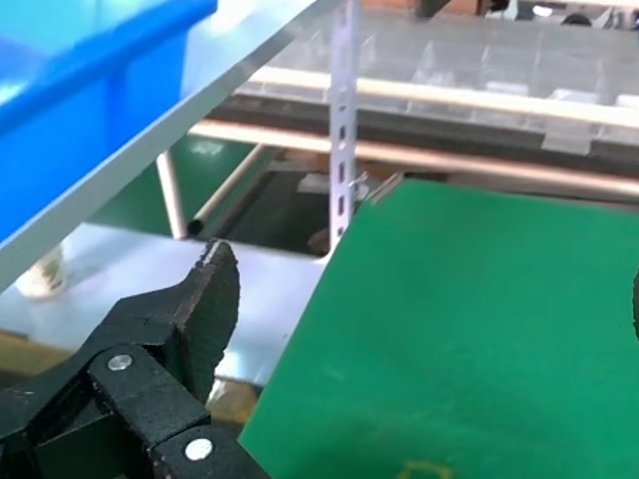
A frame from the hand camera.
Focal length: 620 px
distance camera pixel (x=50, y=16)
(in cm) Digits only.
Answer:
36.9
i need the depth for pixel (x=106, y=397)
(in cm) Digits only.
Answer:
11.0
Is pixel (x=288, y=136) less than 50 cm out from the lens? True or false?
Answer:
false
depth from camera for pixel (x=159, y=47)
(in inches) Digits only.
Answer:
12.0
